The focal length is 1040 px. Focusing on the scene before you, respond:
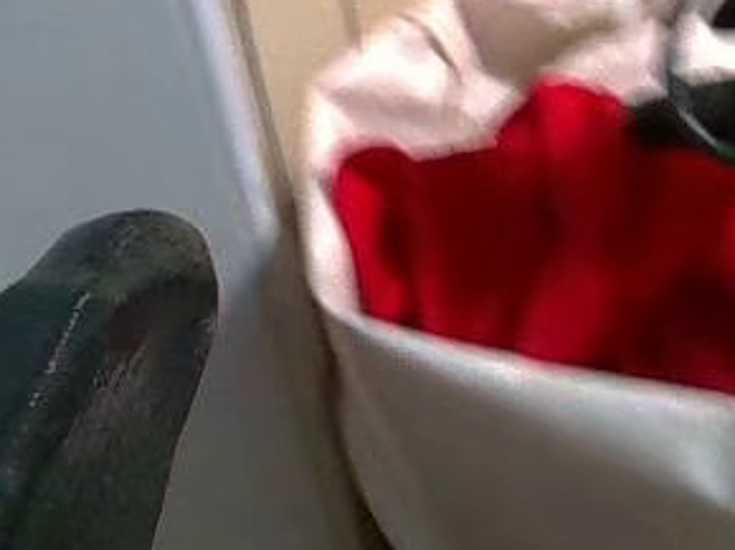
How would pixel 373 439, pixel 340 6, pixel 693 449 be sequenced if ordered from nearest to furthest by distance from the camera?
1. pixel 693 449
2. pixel 373 439
3. pixel 340 6

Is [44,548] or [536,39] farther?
[536,39]

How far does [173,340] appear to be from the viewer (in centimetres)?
9.3

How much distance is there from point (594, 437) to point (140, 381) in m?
0.228

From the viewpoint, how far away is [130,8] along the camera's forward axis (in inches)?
11.66

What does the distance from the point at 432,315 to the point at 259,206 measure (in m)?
0.076

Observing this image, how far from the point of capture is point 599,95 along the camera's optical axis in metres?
0.433

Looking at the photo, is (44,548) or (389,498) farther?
(389,498)

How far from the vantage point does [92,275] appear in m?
0.081

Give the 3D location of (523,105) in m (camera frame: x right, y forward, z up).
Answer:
(0.068, 0.446, 0.074)

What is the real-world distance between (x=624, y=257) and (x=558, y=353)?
4.9 centimetres

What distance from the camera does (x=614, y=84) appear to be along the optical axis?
45.0 centimetres

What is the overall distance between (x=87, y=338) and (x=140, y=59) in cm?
25.0

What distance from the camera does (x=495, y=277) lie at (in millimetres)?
412

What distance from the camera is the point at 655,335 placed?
0.386 metres

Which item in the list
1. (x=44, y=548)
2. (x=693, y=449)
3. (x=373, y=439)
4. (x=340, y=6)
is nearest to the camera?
(x=44, y=548)

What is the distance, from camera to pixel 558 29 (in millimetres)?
471

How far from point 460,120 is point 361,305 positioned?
0.120m

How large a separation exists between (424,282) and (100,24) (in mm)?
155

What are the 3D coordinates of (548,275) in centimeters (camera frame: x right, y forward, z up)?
(7.0, 40.1, 0.0)

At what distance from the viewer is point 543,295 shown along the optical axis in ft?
1.300

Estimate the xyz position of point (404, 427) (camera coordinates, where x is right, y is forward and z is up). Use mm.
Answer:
(13, 360, -51)

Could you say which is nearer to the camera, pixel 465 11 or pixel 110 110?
pixel 110 110
